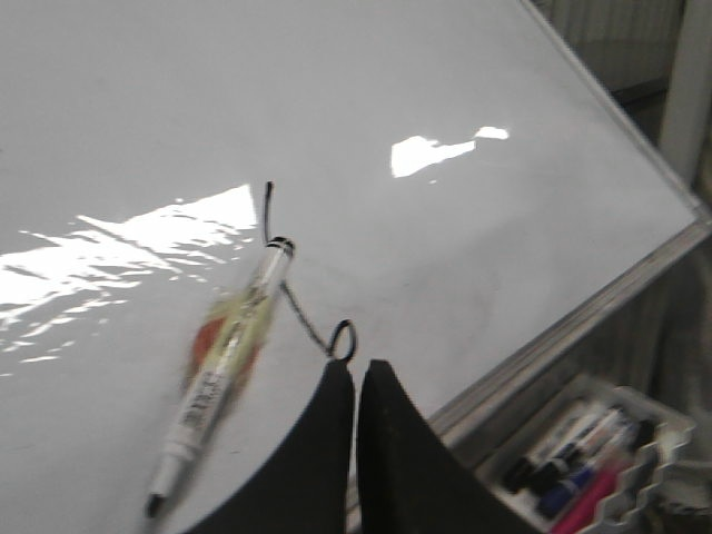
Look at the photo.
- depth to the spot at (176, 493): 23.1 centimetres
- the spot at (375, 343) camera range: 30.8 centimetres
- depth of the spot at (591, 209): 46.9 centimetres
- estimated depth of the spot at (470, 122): 45.0 centimetres
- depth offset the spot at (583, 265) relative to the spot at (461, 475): 35.6 centimetres
